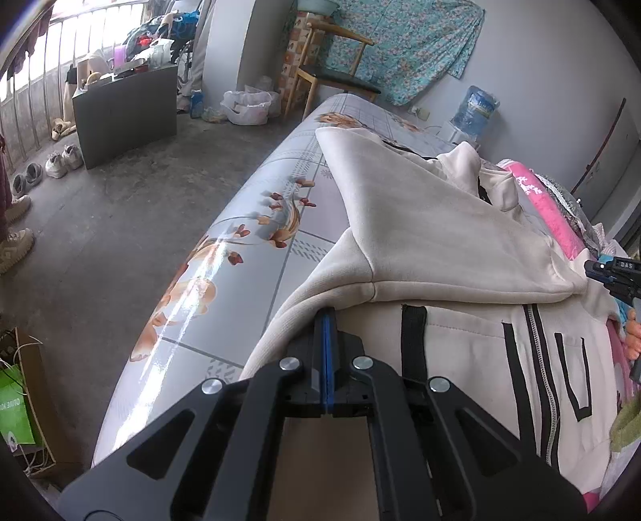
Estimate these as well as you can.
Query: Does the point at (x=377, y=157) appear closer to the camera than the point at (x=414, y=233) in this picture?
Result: No
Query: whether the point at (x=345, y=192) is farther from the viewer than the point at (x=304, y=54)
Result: No
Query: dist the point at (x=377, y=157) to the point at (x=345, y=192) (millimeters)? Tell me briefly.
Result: approx 76 mm
